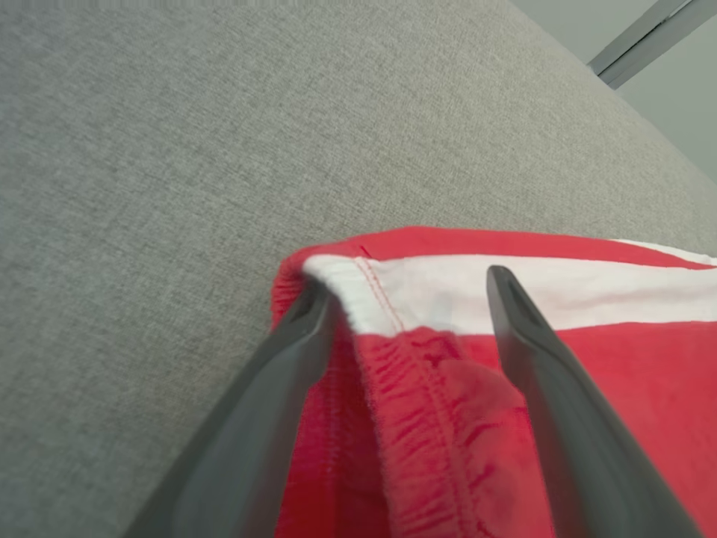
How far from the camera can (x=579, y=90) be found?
247 millimetres

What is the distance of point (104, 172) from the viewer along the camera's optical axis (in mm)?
117

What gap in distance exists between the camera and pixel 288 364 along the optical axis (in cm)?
7.5

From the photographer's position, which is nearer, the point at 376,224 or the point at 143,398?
the point at 143,398

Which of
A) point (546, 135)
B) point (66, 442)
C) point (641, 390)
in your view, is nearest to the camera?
point (66, 442)

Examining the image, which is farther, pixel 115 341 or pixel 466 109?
pixel 466 109

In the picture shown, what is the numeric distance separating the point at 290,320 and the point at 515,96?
19.9cm

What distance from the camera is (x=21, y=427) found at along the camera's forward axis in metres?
0.097

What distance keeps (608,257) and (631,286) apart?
19 millimetres

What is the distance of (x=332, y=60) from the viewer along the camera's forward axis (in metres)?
0.160

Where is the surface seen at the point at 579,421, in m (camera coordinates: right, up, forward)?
(0.039, -0.027, 0.060)

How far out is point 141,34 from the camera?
13.4 centimetres

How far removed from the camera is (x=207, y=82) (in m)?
0.137

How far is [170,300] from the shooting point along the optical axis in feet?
0.371

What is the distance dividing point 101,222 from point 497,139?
174 millimetres

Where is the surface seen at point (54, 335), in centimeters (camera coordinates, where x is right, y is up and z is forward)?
(-8.0, -1.8, 10.3)

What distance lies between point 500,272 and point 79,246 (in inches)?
4.64

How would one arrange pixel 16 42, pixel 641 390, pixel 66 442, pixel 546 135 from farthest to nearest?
pixel 546 135 → pixel 641 390 → pixel 16 42 → pixel 66 442

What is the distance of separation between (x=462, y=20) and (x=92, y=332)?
0.244 m

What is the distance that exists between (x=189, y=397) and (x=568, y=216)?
19.1 centimetres

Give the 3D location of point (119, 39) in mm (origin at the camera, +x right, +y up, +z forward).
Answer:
(-84, 80, 131)

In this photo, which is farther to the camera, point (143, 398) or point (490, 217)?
point (490, 217)

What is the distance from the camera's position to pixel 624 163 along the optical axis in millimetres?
231
